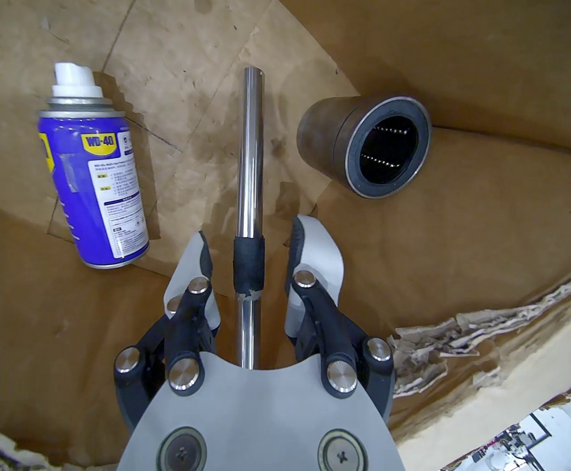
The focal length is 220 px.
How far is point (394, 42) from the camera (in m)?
0.091
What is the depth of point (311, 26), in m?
0.124
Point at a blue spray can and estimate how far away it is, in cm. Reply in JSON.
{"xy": [95, 178], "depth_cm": 11.7}
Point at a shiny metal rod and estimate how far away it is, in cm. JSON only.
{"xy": [249, 156], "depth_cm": 10.3}
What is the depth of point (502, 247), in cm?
8.0
